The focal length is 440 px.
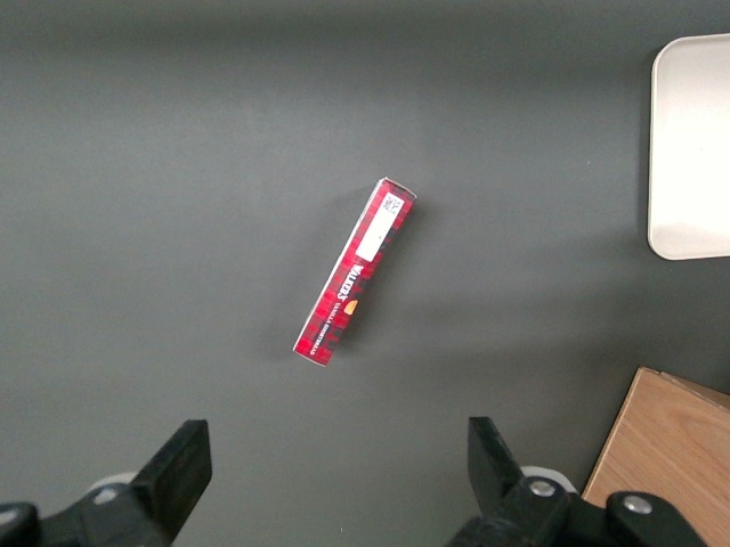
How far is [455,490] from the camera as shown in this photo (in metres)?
0.62

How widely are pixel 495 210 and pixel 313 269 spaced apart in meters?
0.24

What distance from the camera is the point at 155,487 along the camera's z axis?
0.11 m

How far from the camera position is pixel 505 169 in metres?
0.54

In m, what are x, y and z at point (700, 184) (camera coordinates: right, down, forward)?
(0.413, -0.116, 0.546)

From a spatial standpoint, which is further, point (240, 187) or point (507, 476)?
point (240, 187)

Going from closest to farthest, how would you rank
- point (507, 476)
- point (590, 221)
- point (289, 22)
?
point (507, 476) → point (289, 22) → point (590, 221)

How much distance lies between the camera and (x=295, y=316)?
572 mm

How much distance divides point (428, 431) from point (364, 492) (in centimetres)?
12.5

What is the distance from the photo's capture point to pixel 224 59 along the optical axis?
1.698 ft

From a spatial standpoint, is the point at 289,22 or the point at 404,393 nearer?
the point at 289,22

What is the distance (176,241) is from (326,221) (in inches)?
7.43

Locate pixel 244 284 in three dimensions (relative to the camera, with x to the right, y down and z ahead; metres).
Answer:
(-0.154, 0.008, 0.561)

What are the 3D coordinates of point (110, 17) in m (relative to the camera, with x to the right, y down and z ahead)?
(-0.294, -0.299, 0.510)

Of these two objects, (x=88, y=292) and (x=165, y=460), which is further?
(x=88, y=292)

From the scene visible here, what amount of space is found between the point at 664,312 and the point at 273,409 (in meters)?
0.53

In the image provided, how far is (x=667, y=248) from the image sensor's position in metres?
0.56

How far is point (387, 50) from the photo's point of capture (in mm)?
517

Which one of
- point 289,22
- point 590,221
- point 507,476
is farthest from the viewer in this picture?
point 590,221

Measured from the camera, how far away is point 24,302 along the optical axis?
563mm

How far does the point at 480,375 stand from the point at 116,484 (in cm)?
53.0

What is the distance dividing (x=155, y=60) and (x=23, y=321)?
0.37 m

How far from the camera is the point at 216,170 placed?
21.18 inches
